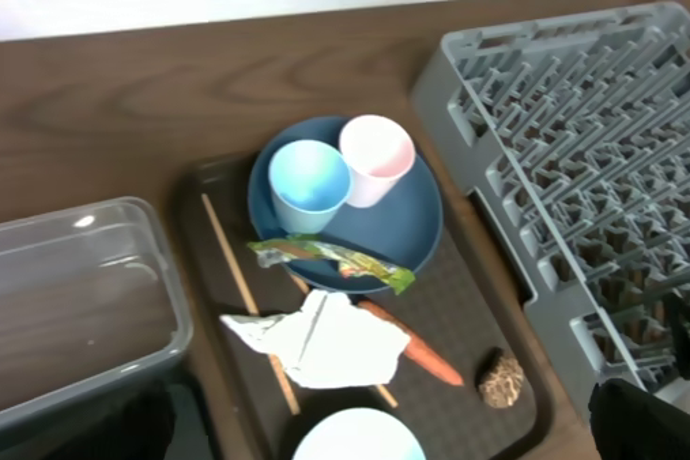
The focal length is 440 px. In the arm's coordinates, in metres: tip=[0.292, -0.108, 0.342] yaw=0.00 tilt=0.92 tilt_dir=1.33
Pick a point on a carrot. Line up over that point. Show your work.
Carrot: pixel (419, 353)
Going straight down, the gripper lands at: (271, 434)
Offset right in the picture ≈ 0.137 m
Offset up in the picture ≈ 0.077 m
Picture right, in the arm's axes = (cos(yaw), sin(yaw)) = (cos(0.00), sin(0.00)) = (1.000, 0.000)
Picture up, in the arm's axes = (-sin(yaw), cos(yaw)) = (0.000, 1.000)
Move = offset right × picture right + offset up × picture up = 0.137 × (1.000, 0.000) + 0.077 × (0.000, 1.000) = (0.137, 0.077) m
New position = tip + move = (0.292, -0.108) + (0.137, 0.077) = (0.429, -0.031) m
Length of the move = √(0.137² + 0.077²) = 0.157 m
Lined up already (within 0.02 m)? 0.157 ≥ 0.02, so no
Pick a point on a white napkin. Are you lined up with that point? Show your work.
White napkin: pixel (338, 347)
Going straight down, the gripper lands at: (271, 434)
Offset right in the picture ≈ 0.054 m
Offset up in the picture ≈ 0.077 m
Picture right, in the arm's axes = (cos(yaw), sin(yaw)) = (cos(0.00), sin(0.00)) = (1.000, 0.000)
Picture up, in the arm's axes = (-sin(yaw), cos(yaw)) = (0.000, 1.000)
Move = offset right × picture right + offset up × picture up = 0.054 × (1.000, 0.000) + 0.077 × (0.000, 1.000) = (0.054, 0.077) m
New position = tip + move = (0.292, -0.108) + (0.054, 0.077) = (0.346, -0.031) m
Length of the move = √(0.054² + 0.077²) = 0.094 m
Lined up (within 0.02 m)? 0.094 ≥ 0.02, so no
